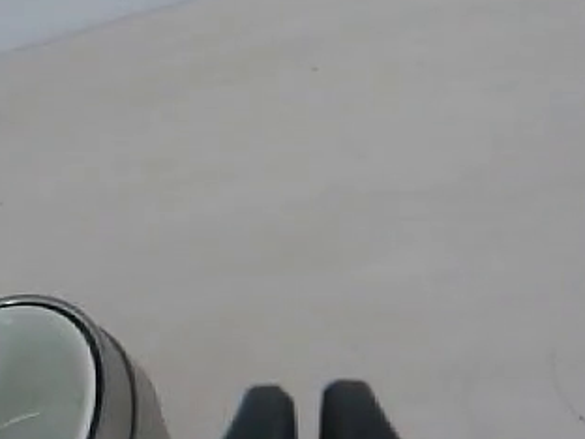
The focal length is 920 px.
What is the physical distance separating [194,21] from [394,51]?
0.185m

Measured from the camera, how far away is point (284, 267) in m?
0.433

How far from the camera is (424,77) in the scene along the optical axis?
482mm

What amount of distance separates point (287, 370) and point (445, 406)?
0.243 feet

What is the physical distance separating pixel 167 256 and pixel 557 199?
0.199 m

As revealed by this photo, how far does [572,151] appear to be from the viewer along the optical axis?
402 mm

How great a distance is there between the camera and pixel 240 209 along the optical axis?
0.476m

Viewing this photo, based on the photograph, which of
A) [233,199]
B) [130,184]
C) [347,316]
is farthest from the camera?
[130,184]

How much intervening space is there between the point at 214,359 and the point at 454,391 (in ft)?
0.381

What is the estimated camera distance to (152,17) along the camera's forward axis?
0.669m

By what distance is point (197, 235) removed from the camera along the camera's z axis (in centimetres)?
47.7

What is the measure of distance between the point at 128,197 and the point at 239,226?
0.091m

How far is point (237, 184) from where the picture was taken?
0.491 m

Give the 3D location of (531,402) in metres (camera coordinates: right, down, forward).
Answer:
(0.085, 0.065, 0.329)

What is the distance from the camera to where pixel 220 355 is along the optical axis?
0.413m

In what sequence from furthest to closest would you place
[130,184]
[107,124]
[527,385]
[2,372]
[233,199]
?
[107,124], [130,184], [233,199], [2,372], [527,385]

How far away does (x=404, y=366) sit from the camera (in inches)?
14.33

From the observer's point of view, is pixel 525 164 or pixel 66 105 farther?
pixel 66 105

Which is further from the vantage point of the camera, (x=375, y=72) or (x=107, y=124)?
(x=107, y=124)

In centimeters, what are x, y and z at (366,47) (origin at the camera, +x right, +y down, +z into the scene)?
(4.2, -9.8, 52.4)

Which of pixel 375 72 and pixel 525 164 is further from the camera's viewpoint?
pixel 375 72

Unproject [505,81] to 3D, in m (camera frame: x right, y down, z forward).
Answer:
(0.105, -0.068, 0.452)
